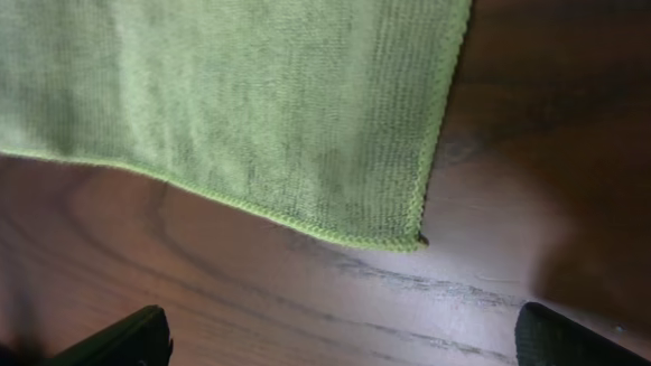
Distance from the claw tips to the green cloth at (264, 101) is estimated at 8.4cm.
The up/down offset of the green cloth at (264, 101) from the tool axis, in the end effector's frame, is 4.9cm up.
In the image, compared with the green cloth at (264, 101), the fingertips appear lower.
